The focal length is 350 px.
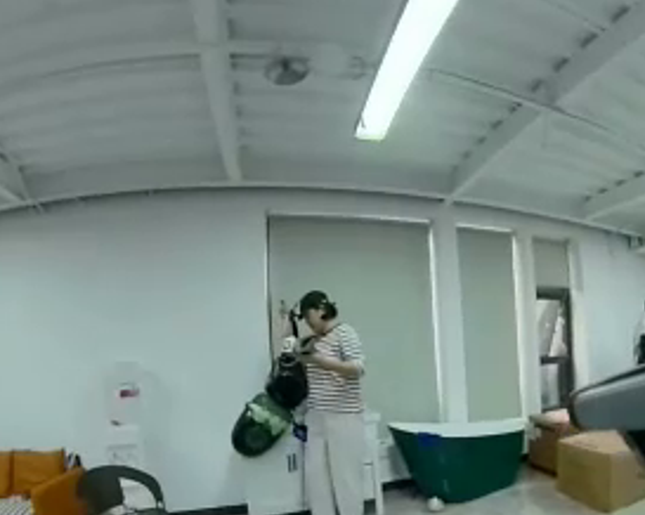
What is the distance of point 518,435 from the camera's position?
91.27 inches

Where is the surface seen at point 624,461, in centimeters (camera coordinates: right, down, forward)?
(196.8, 126.6, 150.0)

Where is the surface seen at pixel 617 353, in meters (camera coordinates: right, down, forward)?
(3.530, 0.963, 3.223)

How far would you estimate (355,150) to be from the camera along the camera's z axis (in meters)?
3.02

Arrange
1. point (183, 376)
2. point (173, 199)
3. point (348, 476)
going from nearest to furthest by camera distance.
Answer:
point (348, 476)
point (183, 376)
point (173, 199)

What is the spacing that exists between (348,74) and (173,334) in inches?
88.05

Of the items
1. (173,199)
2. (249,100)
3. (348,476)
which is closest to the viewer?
(348,476)

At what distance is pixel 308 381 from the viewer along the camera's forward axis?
2140 millimetres

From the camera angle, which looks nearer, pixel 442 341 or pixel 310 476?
pixel 310 476

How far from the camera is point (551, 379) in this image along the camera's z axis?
3.34 metres

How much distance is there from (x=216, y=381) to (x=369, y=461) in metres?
1.39

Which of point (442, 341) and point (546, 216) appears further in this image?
point (546, 216)

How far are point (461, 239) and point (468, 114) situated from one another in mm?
1410

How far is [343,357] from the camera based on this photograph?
2087 millimetres

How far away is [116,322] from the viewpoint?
9.388 ft

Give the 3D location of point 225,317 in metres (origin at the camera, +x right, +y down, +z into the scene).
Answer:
(-0.801, 0.464, 3.003)

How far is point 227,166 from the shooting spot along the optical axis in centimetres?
283.4

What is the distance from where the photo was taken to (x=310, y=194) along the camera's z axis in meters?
3.40

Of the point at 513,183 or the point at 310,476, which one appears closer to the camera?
the point at 310,476

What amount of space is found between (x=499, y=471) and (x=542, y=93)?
9.297 feet

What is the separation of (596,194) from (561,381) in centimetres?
222.5

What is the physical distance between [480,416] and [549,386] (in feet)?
3.65

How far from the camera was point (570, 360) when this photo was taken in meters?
3.37
